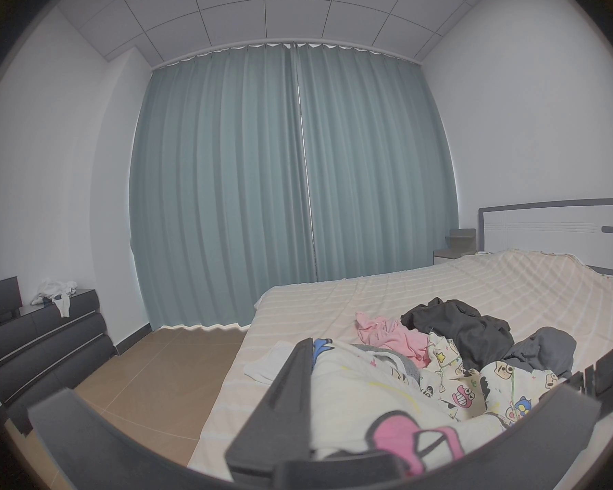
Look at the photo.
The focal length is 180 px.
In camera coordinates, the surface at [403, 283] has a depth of 0.93 m.
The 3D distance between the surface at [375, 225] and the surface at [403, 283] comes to 0.71 m.
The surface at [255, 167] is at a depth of 1.37 m.
